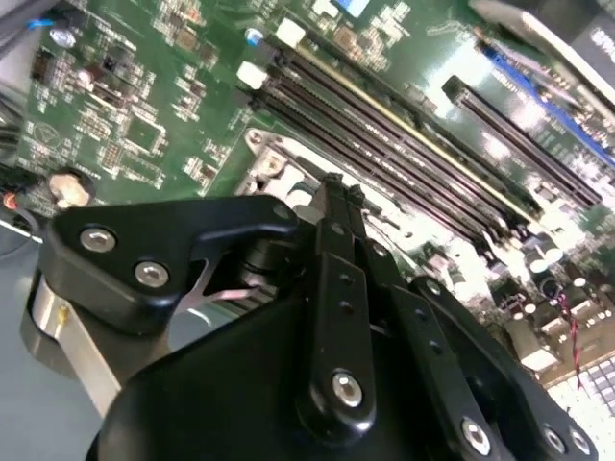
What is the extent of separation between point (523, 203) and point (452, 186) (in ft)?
0.117

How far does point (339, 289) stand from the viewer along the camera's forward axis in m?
0.087

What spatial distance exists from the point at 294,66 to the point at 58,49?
0.101 metres

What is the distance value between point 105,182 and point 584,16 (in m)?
0.202

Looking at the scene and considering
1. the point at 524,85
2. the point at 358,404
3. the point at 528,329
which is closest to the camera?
the point at 358,404

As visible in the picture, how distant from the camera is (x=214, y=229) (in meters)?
0.093

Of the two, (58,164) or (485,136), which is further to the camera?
(58,164)

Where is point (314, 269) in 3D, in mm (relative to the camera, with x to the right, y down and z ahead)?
(2, 10, 96)

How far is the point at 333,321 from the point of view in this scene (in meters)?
0.077

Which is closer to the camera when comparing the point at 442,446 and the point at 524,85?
the point at 442,446

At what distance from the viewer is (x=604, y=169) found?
17.5cm

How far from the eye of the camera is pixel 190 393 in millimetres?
57

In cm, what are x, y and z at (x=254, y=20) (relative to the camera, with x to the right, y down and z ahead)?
(-2.0, -8.1, 14.8)

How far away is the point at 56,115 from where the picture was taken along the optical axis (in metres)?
0.177

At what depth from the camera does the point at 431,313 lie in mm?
94

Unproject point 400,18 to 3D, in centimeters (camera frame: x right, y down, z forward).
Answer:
(3.6, -8.0, 14.5)

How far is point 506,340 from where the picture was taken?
22.9cm

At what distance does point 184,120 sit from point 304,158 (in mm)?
58

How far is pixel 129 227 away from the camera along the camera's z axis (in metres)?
0.080

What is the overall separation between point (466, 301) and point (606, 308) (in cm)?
7.2

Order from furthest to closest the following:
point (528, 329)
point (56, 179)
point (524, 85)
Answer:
point (528, 329) > point (56, 179) > point (524, 85)

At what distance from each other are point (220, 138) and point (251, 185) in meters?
0.026

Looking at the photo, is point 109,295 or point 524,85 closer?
point 109,295
